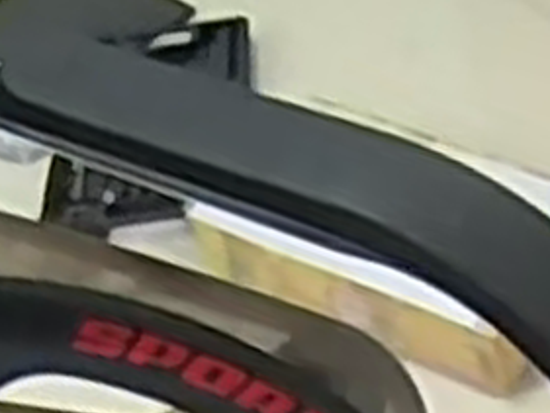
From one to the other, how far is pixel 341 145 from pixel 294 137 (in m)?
0.02

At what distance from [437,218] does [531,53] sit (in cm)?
117.9

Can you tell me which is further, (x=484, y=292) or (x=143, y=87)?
(x=143, y=87)

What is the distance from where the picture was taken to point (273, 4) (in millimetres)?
1803

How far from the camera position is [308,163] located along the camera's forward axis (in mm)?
555

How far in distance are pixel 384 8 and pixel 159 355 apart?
1204 millimetres

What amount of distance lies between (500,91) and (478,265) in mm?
1158

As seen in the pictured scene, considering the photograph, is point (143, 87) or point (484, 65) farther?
point (484, 65)

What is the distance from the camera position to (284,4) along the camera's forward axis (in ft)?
5.90

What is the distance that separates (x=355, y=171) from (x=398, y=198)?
2.2 centimetres

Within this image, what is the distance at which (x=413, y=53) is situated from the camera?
1670 millimetres

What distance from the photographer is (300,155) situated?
1.831 ft

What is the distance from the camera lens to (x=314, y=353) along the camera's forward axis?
637 mm

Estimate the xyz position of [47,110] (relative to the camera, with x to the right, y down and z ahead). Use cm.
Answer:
(-8.6, -3.7, 60.8)

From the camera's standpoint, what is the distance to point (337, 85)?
1667mm

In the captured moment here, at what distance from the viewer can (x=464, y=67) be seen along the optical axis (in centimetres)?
166.9

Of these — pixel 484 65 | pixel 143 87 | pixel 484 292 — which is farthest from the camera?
pixel 484 65

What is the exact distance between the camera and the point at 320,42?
68.25 inches

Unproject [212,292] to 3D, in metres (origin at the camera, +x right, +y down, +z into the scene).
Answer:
(-0.025, 0.035, 0.639)

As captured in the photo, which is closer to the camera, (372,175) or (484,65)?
(372,175)

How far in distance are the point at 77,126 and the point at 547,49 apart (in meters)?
1.14

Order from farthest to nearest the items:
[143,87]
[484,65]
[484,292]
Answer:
[484,65] > [143,87] > [484,292]

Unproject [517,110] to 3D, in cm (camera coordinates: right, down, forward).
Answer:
(25.7, -10.2, 164.9)
